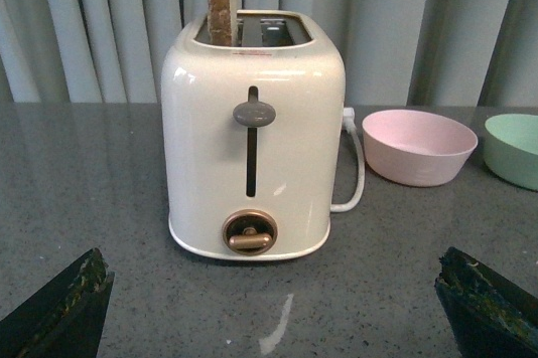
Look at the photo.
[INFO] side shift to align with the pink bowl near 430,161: 185 mm right
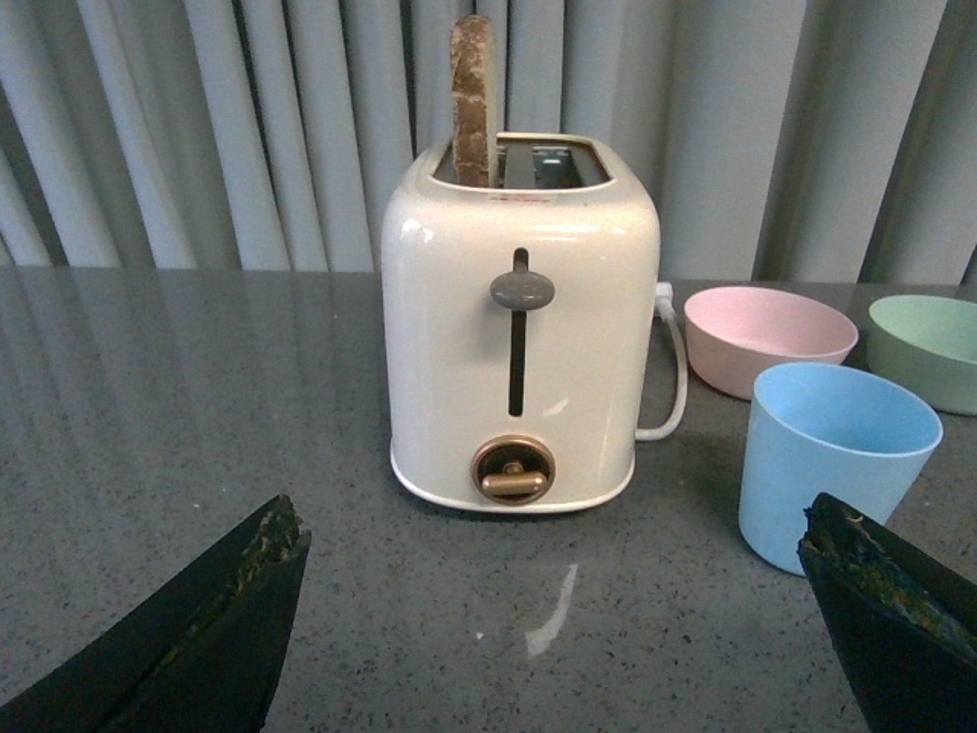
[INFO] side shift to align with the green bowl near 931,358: 281 mm right
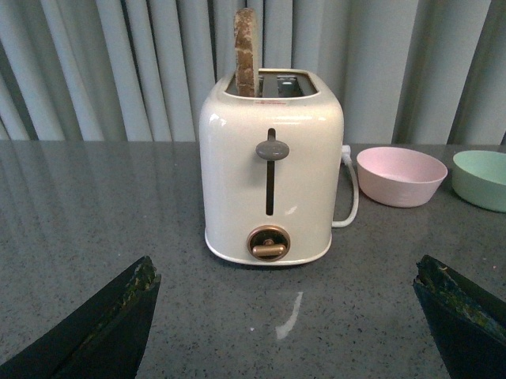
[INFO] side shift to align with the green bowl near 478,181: 279 mm right
